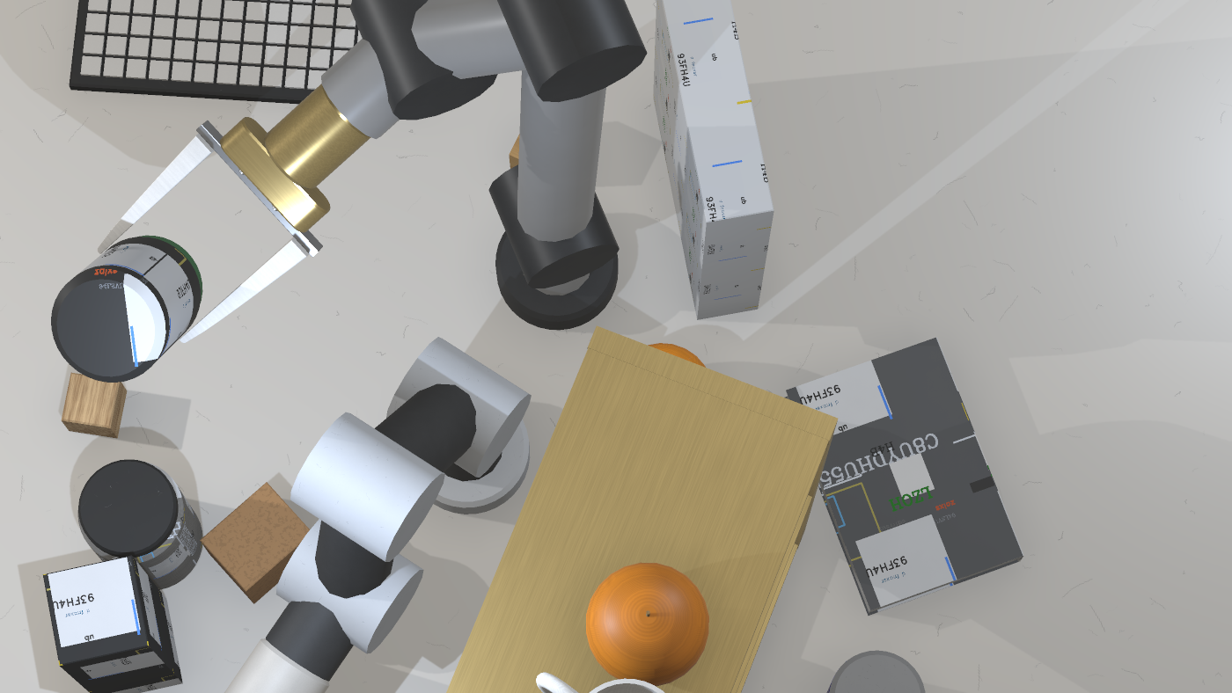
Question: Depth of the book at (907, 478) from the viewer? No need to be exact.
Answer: approx. 2.6 meters

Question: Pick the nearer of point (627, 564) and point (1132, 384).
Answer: point (627, 564)

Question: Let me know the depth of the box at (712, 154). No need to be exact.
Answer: approx. 2.4 meters

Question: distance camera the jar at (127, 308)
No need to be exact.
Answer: approx. 2.2 meters

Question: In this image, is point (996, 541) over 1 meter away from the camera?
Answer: yes

